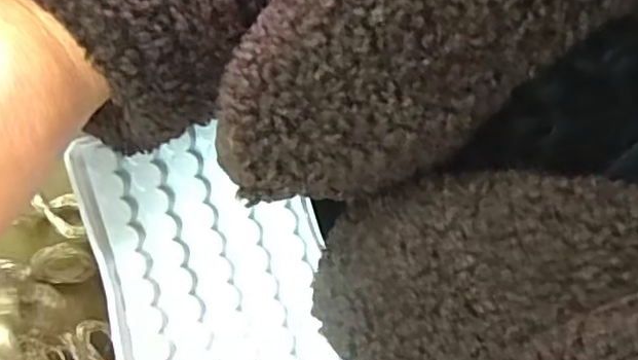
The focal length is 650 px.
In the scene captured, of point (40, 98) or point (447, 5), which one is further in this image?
point (40, 98)

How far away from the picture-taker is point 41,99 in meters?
0.184

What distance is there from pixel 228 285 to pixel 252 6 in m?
0.111

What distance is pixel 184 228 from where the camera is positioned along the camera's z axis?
0.266 metres

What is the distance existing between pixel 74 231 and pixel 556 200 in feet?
0.664

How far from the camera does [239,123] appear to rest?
0.191 m

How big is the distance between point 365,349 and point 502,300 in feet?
0.198

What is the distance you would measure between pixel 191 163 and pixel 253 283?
5.6cm

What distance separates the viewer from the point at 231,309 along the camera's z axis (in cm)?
26.0

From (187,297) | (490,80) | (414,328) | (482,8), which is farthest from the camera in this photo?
(187,297)

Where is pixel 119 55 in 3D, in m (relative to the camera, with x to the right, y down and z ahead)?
(-0.058, -0.036, 0.185)

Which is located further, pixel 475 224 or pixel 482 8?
pixel 475 224

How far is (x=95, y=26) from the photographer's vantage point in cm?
17.8

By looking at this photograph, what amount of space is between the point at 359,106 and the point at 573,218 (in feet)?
0.204

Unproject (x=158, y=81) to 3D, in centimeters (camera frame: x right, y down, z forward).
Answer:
(-4.9, -3.0, 19.5)

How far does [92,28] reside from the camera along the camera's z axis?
0.585 ft

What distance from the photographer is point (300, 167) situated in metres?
0.199

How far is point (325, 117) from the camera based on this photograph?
188mm

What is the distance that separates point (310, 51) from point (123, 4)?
5.4cm

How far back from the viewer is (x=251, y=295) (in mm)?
262

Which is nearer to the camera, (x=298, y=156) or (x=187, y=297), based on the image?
(x=298, y=156)

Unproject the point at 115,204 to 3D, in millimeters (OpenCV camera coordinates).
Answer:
(-85, 10, 263)

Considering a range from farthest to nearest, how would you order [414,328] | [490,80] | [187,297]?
[187,297] → [414,328] → [490,80]
